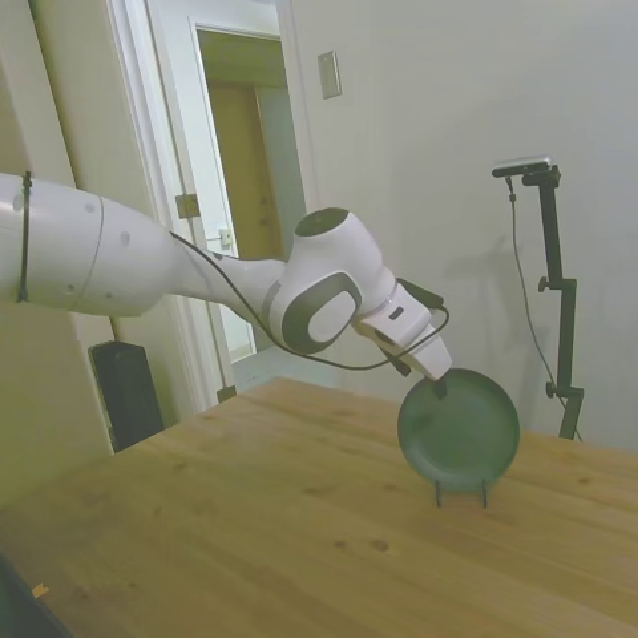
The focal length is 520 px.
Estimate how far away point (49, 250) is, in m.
0.417
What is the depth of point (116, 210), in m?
0.462
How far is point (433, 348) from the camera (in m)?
0.677
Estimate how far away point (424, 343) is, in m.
0.671
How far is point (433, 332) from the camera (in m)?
0.675
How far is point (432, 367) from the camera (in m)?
0.684
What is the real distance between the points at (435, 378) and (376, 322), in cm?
10.9
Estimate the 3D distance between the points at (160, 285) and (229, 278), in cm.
17.0
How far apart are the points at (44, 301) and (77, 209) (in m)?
0.084
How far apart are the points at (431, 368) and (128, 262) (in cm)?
39.3
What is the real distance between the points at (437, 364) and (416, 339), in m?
0.048
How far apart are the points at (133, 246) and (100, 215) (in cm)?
3.6
